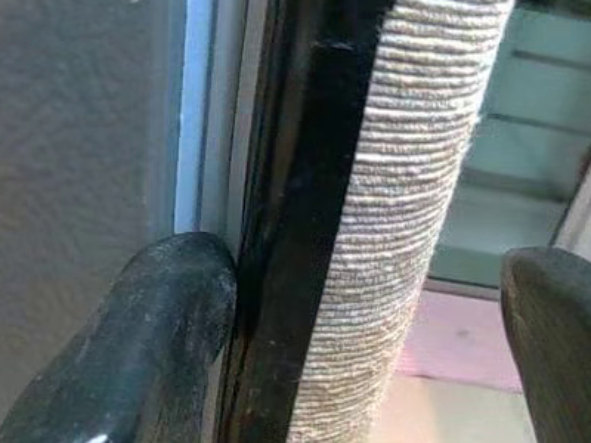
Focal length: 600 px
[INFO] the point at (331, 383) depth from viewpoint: 10.1 cm
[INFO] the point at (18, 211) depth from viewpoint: 9.8 cm
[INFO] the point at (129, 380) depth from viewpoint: 6.3 cm
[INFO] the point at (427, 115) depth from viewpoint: 7.7 cm
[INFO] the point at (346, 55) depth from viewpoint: 7.0 cm
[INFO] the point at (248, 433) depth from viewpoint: 10.6 cm
